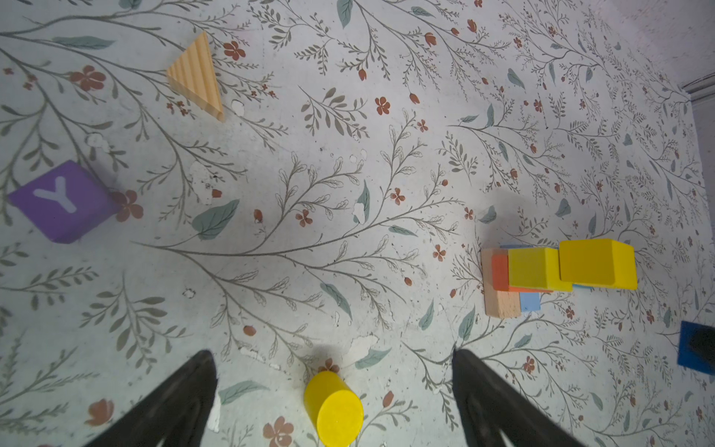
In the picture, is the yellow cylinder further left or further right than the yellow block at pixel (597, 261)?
left

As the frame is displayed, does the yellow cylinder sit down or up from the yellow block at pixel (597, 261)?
down

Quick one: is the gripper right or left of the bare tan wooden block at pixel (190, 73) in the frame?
right

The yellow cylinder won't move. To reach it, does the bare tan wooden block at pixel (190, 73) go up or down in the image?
down

